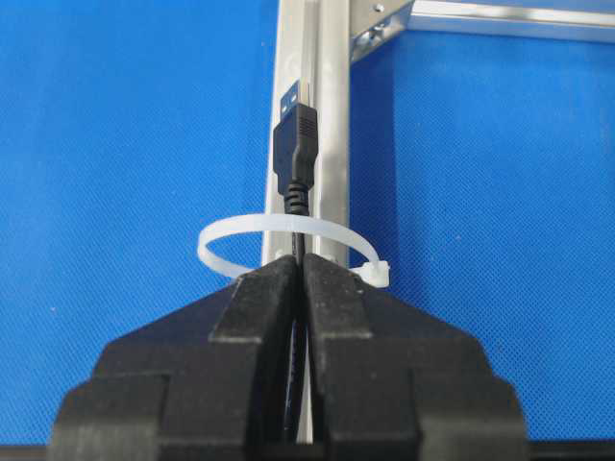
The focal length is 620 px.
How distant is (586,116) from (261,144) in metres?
0.13

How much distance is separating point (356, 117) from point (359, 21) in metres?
0.04

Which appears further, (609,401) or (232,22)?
(232,22)

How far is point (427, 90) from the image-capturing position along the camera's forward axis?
261mm

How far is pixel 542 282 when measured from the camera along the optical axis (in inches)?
8.73

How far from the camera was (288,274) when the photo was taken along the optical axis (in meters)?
0.13

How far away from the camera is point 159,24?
0.909ft

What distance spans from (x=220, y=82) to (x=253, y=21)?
0.04m

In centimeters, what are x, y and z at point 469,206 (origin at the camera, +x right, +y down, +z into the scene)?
(6.3, -1.2, 23.6)

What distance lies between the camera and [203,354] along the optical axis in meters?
0.08

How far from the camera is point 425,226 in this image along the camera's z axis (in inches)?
9.13

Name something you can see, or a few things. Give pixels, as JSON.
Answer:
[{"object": "thin black wire", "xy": [296, 197]}]

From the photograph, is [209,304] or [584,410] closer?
[209,304]

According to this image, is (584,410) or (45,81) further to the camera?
(45,81)

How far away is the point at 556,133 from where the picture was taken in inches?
9.91

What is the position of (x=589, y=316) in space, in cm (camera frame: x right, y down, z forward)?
(9.9, 2.7, 21.6)

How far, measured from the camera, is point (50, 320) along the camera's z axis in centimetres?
21.5

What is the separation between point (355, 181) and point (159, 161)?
0.250ft
